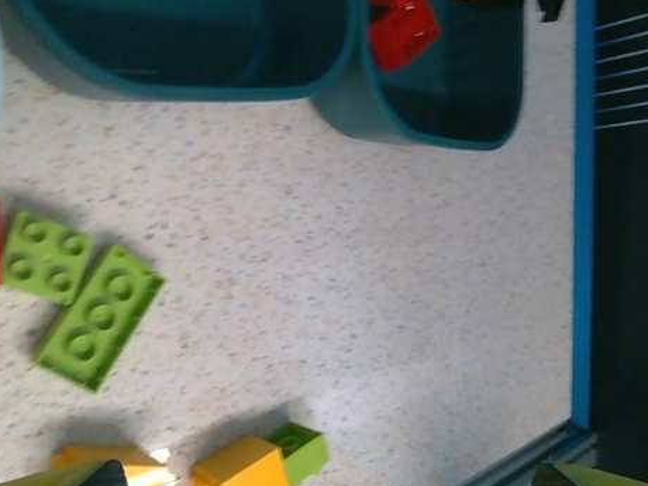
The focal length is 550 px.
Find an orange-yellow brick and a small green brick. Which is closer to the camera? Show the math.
Orange-yellow brick: pixel (241, 483), depth ≈ 28.6 cm
Small green brick: pixel (85, 343), depth ≈ 25.0 cm
Depths: 25.0 < 28.6
Answer: small green brick
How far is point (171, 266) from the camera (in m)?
0.29
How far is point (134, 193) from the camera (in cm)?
27.1
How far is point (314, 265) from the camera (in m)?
0.35
